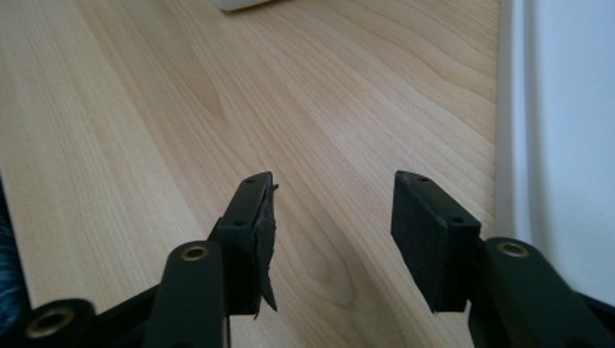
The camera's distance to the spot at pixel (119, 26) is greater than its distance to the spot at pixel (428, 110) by 6cm.
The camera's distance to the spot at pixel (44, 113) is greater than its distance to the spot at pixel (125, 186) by 3cm.
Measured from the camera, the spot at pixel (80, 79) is 20cm away.
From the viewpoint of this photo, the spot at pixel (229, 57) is 19cm away.
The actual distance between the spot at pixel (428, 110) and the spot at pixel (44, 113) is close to 23cm.
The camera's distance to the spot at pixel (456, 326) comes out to 12cm.
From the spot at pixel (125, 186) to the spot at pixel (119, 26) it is 13cm.
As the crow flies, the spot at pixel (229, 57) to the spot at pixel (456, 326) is 18cm.
